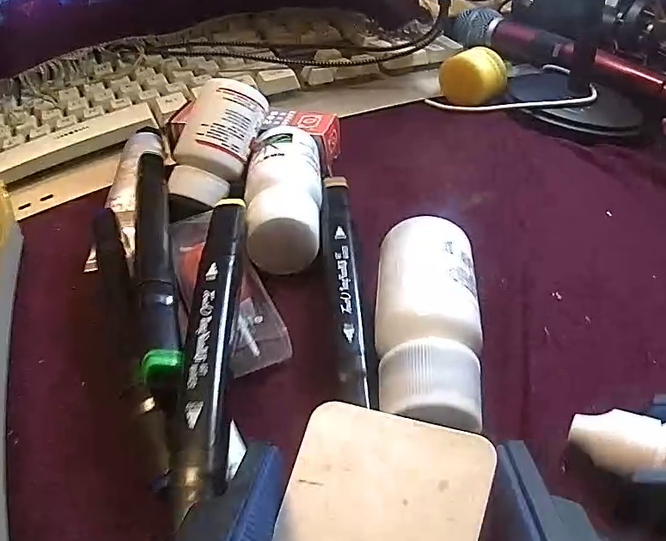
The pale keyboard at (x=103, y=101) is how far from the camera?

Approx. 31.4 cm

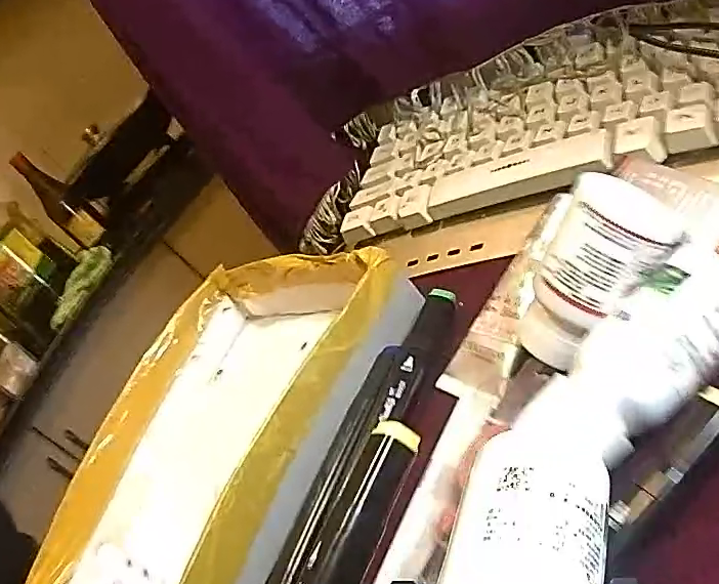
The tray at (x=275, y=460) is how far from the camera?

Approx. 24.5 cm

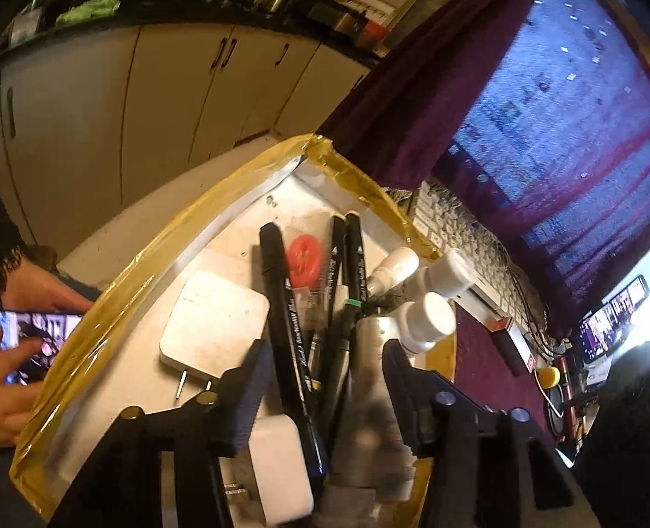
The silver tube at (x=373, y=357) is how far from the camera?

Approx. 13.4 cm

